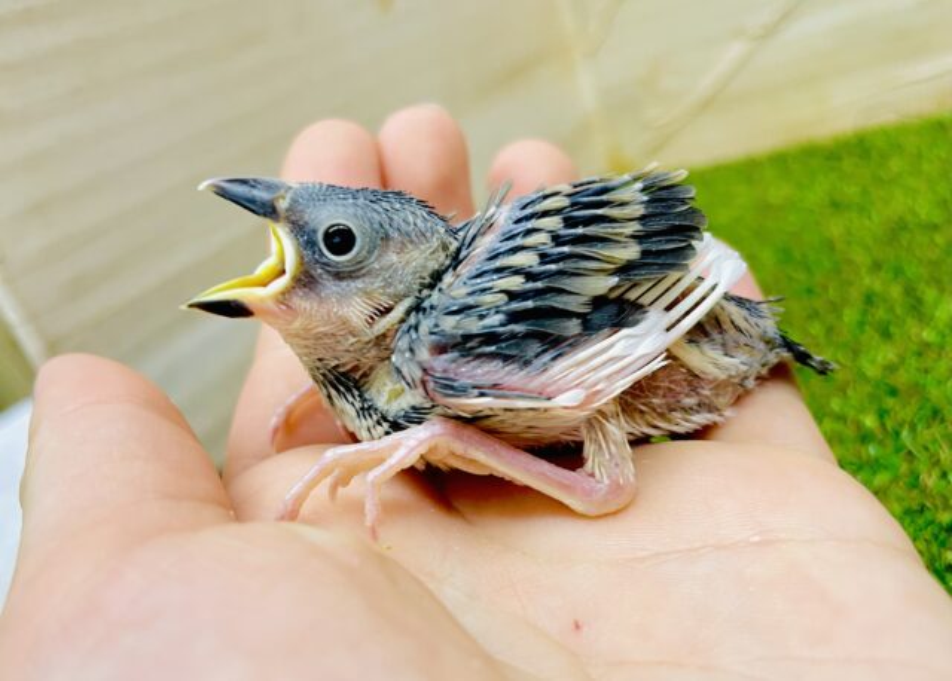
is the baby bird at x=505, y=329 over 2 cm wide yep
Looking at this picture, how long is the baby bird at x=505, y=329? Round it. about 8 cm
